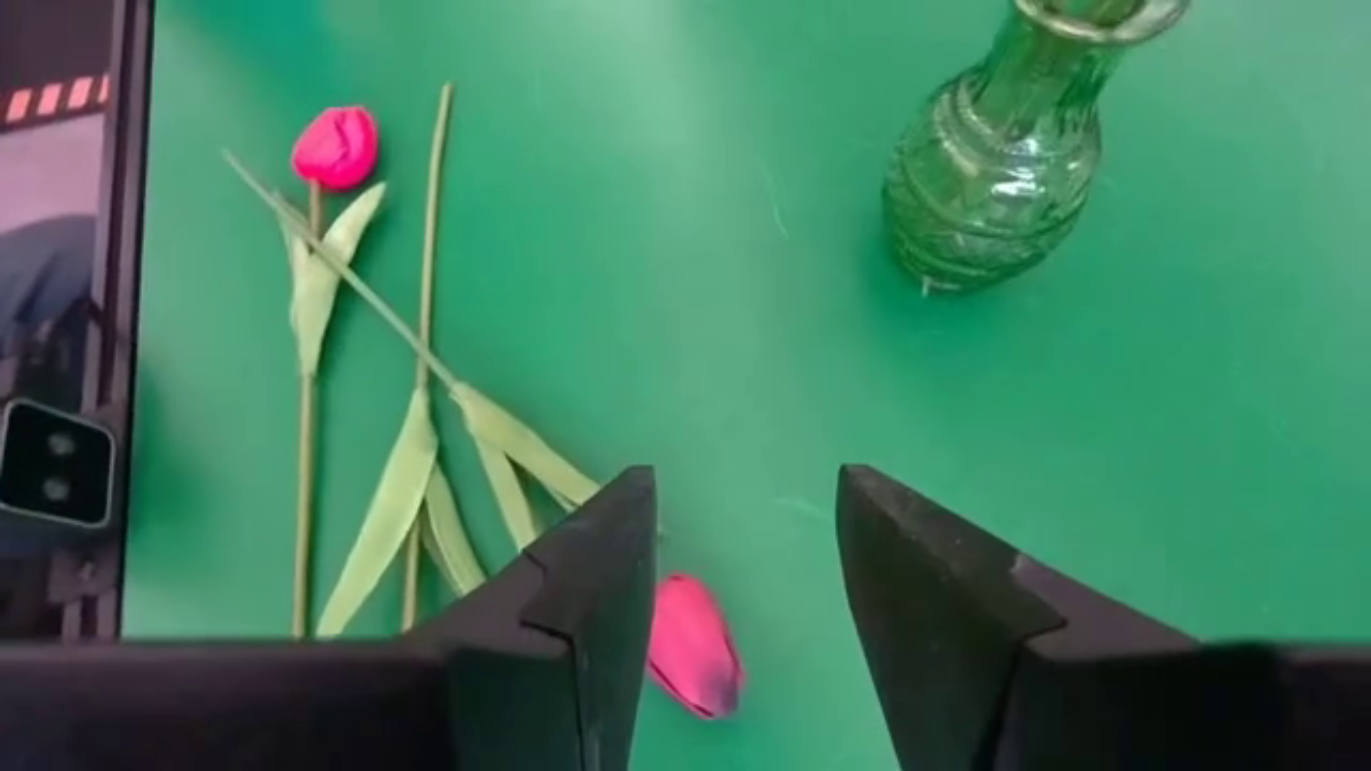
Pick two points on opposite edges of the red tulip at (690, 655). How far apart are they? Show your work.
True size ~ 4.5 cm
Endpoints: (663, 580), (712, 717)
Size in the image = sqrt((712 - 663)**2 + (717 - 580)**2) = 145 px
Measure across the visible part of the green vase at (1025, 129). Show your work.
True size ~ 6.0 cm
Endpoints: (942, 86), (1095, 165)
Size in the image = sqrt((1095 - 942)**2 + (165 - 86)**2) = 172 px
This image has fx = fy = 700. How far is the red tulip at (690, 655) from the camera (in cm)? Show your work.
Depth = focal length * true size / size in the image = 700 * 4.5 / 145 = 21.7 cm
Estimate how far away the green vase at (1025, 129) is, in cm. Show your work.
Depth = focal length * true size / size in the image = 700 * 6.0 / 172 = 24.4 cm
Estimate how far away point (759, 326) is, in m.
0.303
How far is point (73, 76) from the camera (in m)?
0.383
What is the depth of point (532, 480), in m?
0.271
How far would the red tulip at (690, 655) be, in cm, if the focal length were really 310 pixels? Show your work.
Depth = focal length * true size / size in the image = 310 * 4.5 / 145 = 9.6 cm
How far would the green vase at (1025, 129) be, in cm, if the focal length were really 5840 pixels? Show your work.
Depth = focal length * true size / size in the image = 5840 * 6.0 / 172 = 203.7 cm
